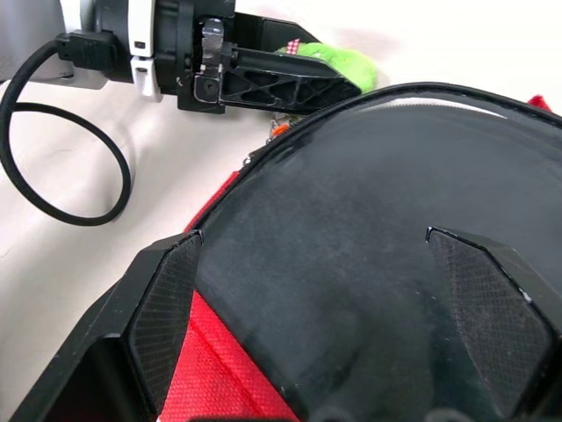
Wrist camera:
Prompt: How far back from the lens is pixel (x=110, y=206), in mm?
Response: Close to 222 mm.

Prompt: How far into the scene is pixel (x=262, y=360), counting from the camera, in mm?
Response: I'd say 125 mm.

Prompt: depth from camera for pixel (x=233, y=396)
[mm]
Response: It's roughly 123 mm from the lens.

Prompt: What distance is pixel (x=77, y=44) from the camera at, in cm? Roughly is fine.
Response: It's 16 cm away.

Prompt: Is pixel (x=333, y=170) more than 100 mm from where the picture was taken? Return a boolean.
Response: True

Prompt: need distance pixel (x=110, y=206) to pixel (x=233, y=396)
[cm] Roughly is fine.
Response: approx 15 cm

